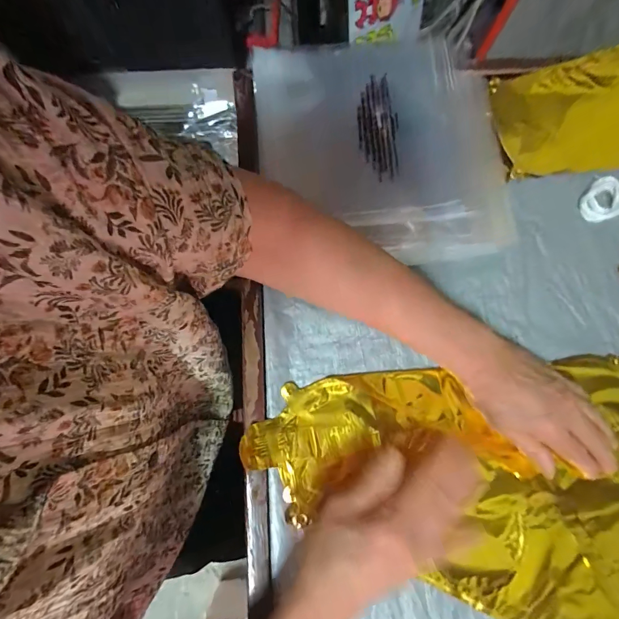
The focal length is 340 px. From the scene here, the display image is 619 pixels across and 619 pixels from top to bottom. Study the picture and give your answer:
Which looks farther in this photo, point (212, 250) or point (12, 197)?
point (212, 250)

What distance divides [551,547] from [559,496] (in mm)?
47

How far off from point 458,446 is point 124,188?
1.086ft

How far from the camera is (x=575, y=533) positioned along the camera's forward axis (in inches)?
13.00

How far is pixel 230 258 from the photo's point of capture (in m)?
0.242

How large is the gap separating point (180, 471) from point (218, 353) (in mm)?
133

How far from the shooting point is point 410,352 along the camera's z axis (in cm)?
36.0

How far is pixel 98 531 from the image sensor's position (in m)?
0.223

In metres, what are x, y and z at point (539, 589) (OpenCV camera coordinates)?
(0.214, 0.260, 0.320)

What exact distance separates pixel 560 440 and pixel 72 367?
0.396 m

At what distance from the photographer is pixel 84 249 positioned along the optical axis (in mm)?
161

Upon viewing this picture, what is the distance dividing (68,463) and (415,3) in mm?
1215

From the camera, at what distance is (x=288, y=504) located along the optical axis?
1.069 ft

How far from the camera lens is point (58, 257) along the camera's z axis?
0.155 metres

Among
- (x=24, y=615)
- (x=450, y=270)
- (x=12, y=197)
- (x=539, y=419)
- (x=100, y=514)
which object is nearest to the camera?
(x=12, y=197)

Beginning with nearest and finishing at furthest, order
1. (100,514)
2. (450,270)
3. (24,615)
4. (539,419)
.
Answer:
(24,615), (100,514), (539,419), (450,270)

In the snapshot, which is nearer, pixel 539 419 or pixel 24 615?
pixel 24 615

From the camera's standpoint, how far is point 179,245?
0.210 metres

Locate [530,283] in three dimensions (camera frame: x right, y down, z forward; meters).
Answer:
(0.242, -0.028, 0.378)

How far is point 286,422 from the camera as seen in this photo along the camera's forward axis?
33.6 centimetres

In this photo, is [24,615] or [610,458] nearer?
[24,615]

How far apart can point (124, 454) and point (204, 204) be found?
17.6 cm

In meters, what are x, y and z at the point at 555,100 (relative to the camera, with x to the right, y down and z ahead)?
(0.283, -0.241, 0.397)
